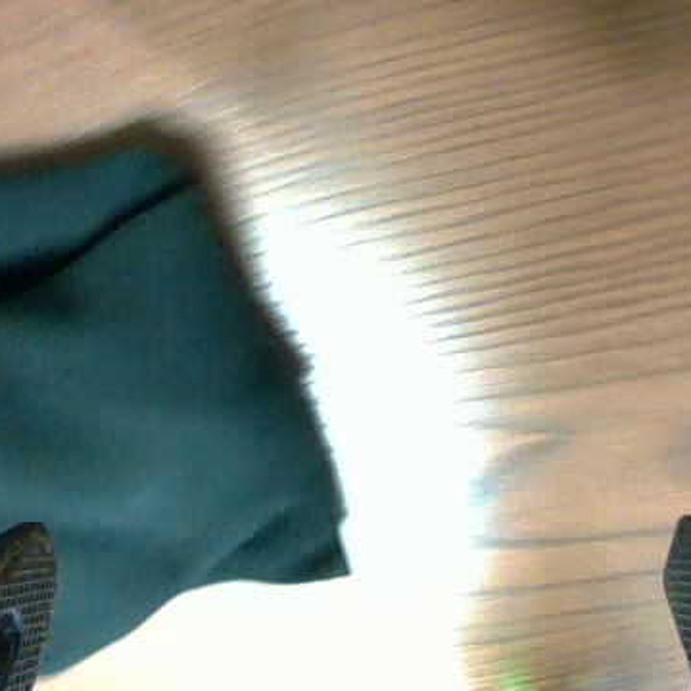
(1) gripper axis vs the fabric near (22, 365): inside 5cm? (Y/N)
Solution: N.
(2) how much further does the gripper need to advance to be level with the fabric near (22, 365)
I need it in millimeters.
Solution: Roughly 101mm ahead of the tips.
